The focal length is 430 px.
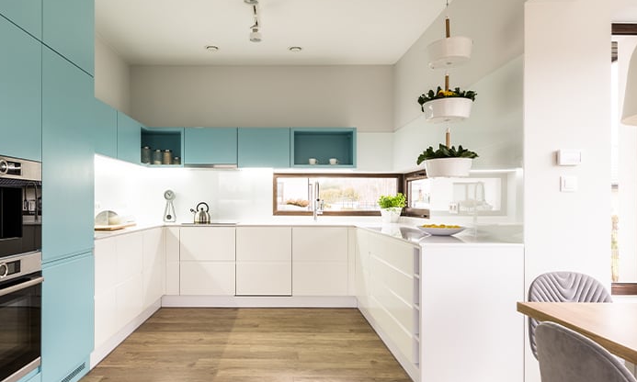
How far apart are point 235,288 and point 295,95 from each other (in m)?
2.31

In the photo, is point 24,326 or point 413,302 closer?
point 24,326

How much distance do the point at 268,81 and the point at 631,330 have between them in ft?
14.6

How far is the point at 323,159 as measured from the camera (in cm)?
513

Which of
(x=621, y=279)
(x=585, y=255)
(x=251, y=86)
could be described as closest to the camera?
(x=585, y=255)

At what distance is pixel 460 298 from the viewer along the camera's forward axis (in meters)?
2.41

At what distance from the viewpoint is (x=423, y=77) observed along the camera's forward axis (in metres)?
3.99

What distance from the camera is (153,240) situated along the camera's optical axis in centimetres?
418

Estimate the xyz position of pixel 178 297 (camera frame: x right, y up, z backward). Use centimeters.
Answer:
(-150, -115, -455)

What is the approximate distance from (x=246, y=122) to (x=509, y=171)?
10.7 feet

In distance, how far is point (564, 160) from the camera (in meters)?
2.38

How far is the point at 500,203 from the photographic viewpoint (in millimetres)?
2690

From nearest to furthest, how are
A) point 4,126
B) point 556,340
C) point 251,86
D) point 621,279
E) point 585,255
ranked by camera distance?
point 556,340 → point 4,126 → point 585,255 → point 621,279 → point 251,86

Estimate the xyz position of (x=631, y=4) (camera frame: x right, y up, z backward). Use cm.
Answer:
(174, 104, -242)

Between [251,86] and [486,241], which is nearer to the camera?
[486,241]

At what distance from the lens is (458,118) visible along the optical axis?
8.33 feet

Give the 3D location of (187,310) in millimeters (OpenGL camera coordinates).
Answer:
(-1357, -1250, -4413)

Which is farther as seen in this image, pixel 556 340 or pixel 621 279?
pixel 621 279

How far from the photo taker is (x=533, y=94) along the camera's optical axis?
2.41m

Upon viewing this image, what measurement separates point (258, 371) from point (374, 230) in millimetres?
1477

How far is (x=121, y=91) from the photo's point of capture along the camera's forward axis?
482cm

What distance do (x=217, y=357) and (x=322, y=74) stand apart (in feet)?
11.1

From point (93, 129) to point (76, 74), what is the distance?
0.36 meters
